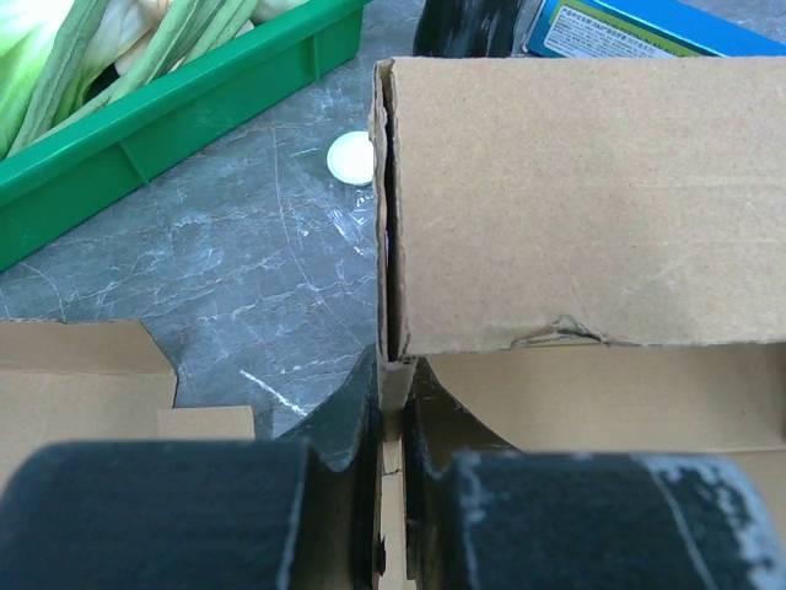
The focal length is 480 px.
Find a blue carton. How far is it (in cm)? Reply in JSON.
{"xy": [566, 27], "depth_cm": 32.6}
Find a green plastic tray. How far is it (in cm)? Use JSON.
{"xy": [82, 169], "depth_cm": 23.2}
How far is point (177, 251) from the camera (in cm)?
26.5
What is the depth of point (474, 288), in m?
0.073
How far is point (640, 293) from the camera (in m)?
0.073
